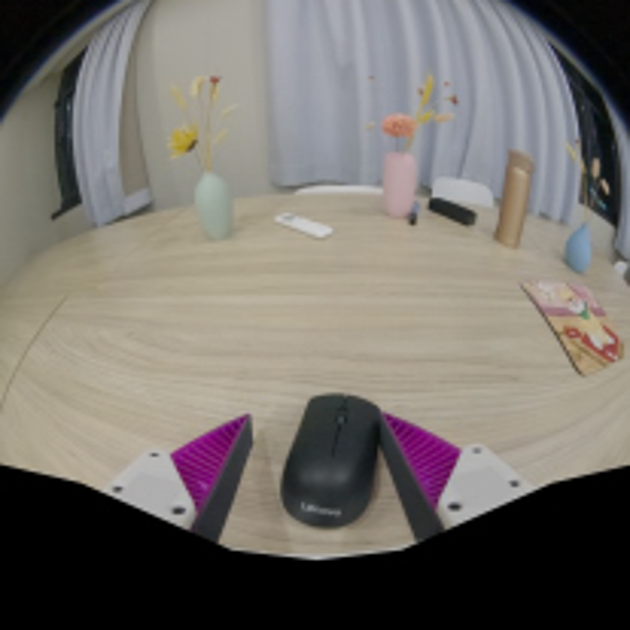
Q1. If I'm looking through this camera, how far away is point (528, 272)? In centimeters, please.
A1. 37.3 cm from the camera.

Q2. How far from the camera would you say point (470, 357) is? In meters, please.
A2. That's 0.241 m.

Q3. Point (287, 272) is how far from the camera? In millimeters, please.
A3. 380 mm, roughly.

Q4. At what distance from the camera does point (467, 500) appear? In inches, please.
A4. 2.3 in.

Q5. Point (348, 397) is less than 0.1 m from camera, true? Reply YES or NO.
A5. NO

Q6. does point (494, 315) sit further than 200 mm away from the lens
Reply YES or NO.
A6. YES

